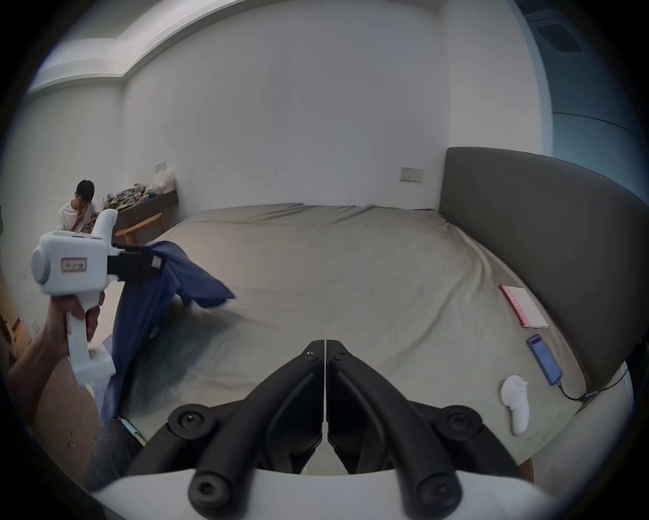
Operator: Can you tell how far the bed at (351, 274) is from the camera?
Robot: 605 mm
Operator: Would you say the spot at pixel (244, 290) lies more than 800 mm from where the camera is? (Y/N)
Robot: N
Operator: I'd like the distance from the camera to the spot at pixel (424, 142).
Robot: 1072 mm
